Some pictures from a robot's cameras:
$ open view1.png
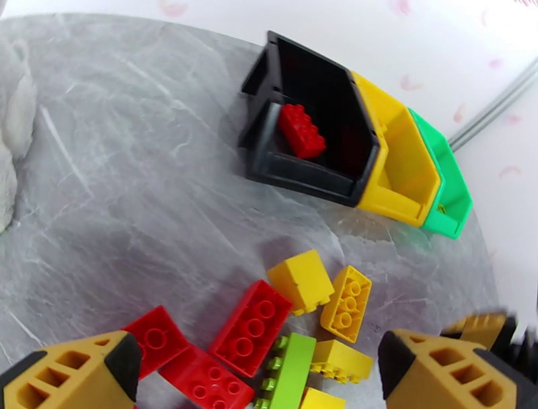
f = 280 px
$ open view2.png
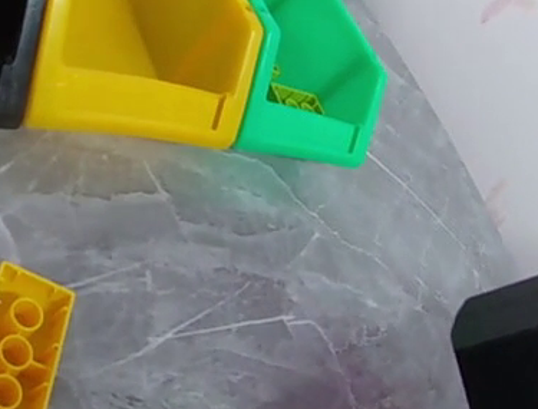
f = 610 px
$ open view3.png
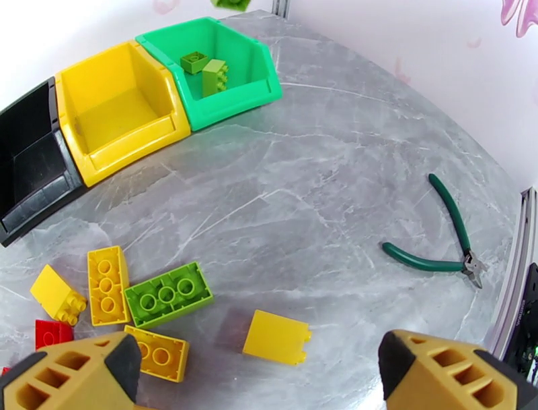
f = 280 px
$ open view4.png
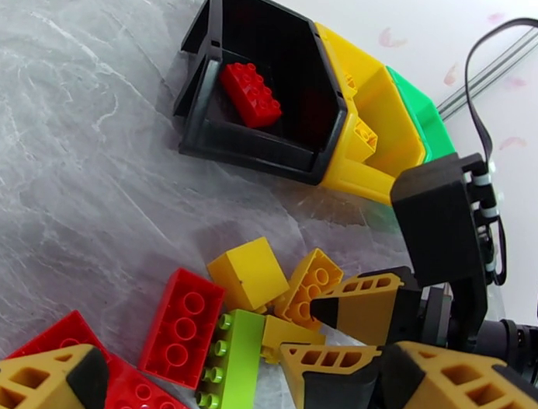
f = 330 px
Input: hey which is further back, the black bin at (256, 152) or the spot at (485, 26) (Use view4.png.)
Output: spot at (485, 26)
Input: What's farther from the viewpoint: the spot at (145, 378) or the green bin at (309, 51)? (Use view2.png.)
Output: green bin at (309, 51)
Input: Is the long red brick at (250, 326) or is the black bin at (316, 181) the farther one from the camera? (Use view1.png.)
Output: black bin
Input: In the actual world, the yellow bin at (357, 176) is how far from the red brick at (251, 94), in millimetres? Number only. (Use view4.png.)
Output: 119
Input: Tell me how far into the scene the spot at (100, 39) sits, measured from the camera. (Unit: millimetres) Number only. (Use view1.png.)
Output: 261
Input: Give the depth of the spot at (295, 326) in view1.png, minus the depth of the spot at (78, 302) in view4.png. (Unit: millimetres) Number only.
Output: 60
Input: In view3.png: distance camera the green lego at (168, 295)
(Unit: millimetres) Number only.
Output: 205
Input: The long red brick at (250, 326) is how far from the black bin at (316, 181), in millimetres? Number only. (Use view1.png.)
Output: 138
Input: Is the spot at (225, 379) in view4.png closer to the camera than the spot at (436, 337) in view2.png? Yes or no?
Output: yes
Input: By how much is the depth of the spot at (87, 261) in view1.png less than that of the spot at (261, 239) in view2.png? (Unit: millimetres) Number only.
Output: 182
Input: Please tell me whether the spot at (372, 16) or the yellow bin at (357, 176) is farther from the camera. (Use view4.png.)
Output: spot at (372, 16)
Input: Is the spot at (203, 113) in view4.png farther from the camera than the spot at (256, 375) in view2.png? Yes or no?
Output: no
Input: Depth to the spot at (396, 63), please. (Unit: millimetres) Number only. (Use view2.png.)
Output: 667
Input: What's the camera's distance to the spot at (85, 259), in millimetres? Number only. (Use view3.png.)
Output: 222
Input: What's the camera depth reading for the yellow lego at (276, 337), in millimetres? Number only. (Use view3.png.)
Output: 177
